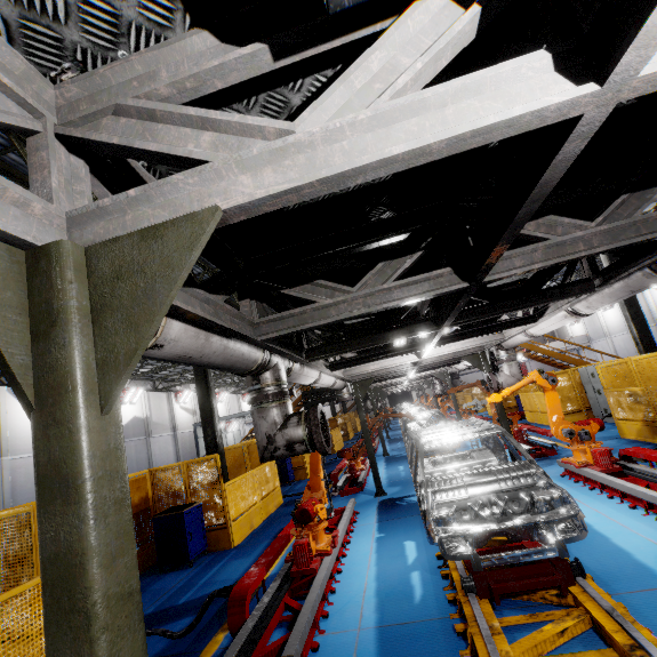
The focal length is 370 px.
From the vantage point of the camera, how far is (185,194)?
4.61ft

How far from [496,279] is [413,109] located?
2164mm

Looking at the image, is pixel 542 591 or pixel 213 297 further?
pixel 542 591

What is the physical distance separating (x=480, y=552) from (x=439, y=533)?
1.27 m

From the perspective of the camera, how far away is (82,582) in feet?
3.36

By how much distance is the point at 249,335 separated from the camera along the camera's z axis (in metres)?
3.13

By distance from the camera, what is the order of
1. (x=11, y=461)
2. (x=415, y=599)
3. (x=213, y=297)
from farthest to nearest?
(x=11, y=461), (x=415, y=599), (x=213, y=297)

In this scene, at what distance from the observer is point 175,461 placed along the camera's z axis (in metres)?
33.5

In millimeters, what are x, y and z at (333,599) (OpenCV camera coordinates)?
(63, 3975, 5215)

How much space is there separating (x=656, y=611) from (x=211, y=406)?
34.3 ft

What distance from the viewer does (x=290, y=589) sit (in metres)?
5.45

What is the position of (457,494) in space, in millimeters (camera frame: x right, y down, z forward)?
(1810, 2334, 5069)

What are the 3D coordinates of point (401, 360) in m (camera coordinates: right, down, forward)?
(1.79, 0.80, 9.00)

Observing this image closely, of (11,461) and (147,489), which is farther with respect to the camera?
(11,461)

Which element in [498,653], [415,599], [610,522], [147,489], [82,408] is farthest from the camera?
[147,489]

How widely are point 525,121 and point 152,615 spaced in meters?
8.13

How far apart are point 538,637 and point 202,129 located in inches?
190

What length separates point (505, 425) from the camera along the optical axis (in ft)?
33.6

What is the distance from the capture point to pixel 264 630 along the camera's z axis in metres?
4.28

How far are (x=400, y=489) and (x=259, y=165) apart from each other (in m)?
11.1

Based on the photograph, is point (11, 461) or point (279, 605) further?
point (11, 461)

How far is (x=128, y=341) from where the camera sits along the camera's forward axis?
1.24 metres

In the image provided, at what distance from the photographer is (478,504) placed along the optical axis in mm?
4966
